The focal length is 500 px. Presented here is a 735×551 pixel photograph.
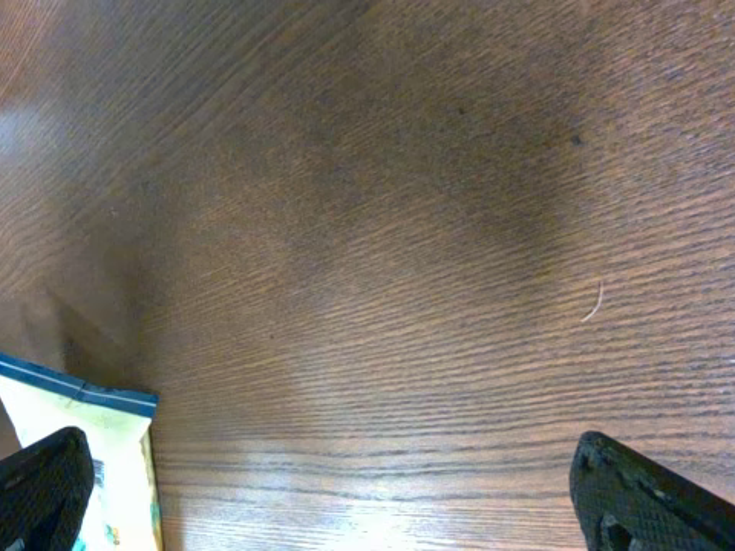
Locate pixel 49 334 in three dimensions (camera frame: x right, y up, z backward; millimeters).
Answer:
(-230, -43, -341)

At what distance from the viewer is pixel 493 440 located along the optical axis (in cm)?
17.5

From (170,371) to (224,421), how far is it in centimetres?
4.4

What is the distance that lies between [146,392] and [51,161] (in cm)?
15.1

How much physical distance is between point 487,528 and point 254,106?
183 millimetres

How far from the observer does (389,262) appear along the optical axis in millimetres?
180

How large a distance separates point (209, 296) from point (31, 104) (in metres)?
0.174

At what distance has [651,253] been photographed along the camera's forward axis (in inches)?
5.41

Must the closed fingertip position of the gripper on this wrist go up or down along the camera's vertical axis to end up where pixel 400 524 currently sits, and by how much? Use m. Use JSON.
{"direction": "down", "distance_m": 0.069}

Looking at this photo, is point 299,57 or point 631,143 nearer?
point 631,143

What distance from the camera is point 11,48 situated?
27.7cm

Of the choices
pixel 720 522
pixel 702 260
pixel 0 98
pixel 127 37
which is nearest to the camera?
pixel 720 522

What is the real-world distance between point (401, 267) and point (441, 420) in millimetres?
58

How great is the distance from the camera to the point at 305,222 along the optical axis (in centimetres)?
19.5

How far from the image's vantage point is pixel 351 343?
19.7cm

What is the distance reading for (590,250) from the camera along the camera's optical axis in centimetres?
14.5

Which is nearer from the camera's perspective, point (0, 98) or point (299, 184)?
point (299, 184)

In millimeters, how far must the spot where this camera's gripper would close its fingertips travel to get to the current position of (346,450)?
126

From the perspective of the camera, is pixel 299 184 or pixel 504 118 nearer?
pixel 504 118

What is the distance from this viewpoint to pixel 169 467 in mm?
296

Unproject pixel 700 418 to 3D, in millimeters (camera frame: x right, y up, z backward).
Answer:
(90, -39, -141)

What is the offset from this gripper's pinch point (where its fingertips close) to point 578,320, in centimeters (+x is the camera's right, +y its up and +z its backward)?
(6.9, 2.1, -5.7)

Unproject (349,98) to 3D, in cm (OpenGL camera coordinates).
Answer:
(-0.6, 6.1, -17.2)

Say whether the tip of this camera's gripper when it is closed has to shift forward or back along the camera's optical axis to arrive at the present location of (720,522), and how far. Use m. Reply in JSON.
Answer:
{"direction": "back", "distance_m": 0.029}

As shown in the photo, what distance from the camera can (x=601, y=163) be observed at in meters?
0.138

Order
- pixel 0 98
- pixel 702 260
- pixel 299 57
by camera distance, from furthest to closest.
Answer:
pixel 0 98 → pixel 299 57 → pixel 702 260

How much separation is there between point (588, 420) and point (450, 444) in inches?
1.96
